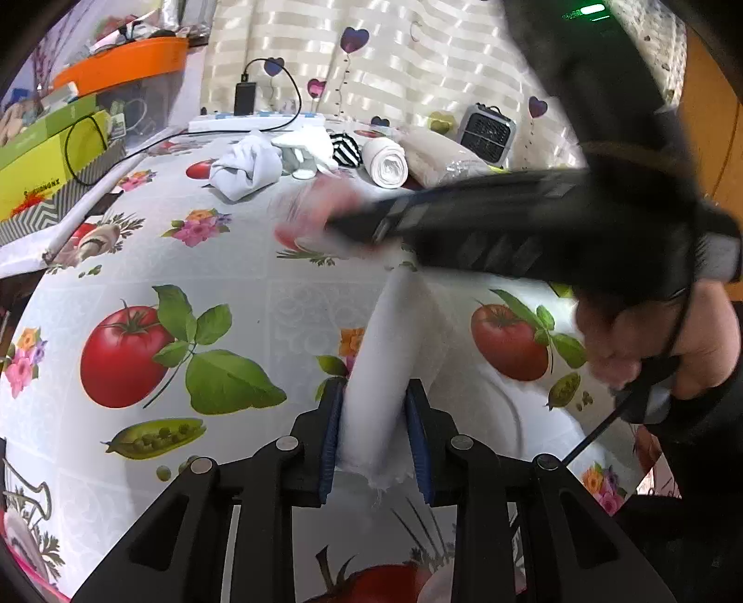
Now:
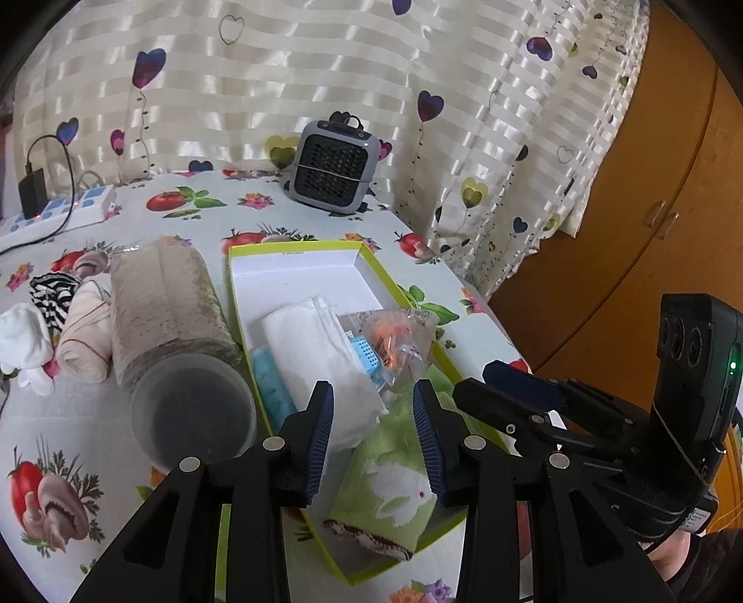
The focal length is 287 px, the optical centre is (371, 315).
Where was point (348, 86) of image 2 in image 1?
[484, 86]
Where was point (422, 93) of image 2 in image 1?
[532, 98]
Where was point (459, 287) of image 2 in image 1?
hidden
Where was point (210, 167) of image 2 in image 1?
[387, 124]
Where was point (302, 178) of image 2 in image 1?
[466, 140]
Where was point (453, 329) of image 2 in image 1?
hidden
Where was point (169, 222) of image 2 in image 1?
hidden
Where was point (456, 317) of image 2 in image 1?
hidden
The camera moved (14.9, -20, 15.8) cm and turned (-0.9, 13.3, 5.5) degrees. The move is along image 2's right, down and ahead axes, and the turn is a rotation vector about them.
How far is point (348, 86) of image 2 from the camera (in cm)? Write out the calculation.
Same point in image 1: (484, 86)
Lens distortion: too large to triangulate
Depth ≈ 38.2 cm
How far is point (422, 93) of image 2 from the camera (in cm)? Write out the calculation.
Same point in image 1: (532, 98)
Lens distortion: too large to triangulate
Depth ≈ 42.1 cm
